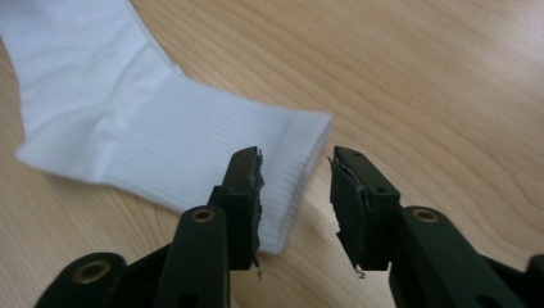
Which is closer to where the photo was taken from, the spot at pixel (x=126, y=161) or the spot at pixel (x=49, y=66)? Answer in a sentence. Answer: Of the spot at pixel (x=126, y=161) and the spot at pixel (x=49, y=66), the shallower in depth is the spot at pixel (x=126, y=161).
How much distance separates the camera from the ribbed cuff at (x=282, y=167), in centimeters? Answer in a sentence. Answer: Seen from the camera, the ribbed cuff at (x=282, y=167) lies at a depth of 13.9 cm.
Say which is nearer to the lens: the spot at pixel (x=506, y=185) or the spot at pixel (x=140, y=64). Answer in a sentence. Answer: In the depth comparison of the spot at pixel (x=506, y=185) and the spot at pixel (x=140, y=64), the closer one is the spot at pixel (x=506, y=185).
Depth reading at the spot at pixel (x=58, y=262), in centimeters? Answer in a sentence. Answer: Measured from the camera, the spot at pixel (x=58, y=262) is 13.8 cm away.
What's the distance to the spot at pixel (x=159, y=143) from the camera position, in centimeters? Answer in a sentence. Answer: Relative to the camera, the spot at pixel (x=159, y=143) sits at a depth of 16.1 cm.
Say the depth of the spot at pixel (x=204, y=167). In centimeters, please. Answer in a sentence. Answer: The distance from the camera to the spot at pixel (x=204, y=167) comes out to 15.2 cm.
